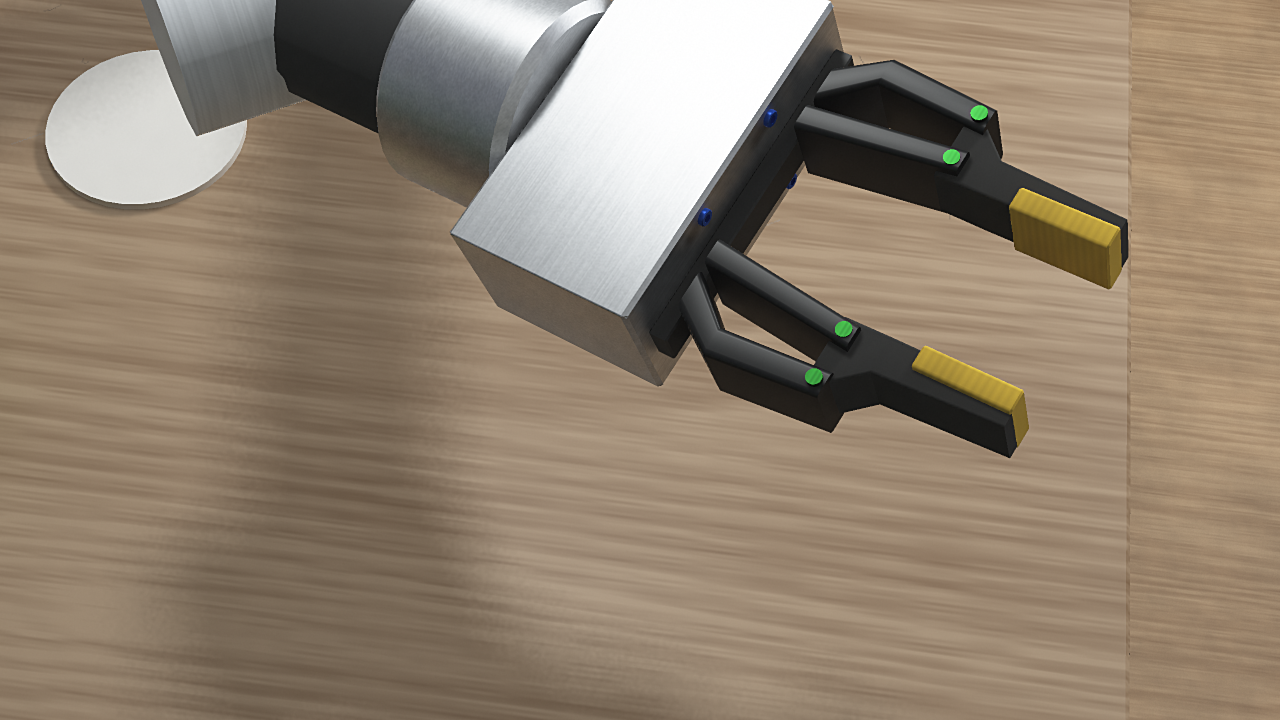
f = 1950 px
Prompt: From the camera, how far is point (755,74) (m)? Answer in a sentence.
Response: It's roughly 0.530 m from the lens.

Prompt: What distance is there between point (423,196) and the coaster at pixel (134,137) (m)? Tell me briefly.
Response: Close to 0.136 m.

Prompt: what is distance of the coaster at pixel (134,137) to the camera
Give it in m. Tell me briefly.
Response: 0.886 m from the camera.

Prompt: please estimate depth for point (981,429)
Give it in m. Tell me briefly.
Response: 0.491 m or so.

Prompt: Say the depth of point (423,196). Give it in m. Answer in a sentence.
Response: The camera is 0.875 m from point (423,196).

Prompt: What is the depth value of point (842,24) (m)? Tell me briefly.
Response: 0.933 m from the camera.

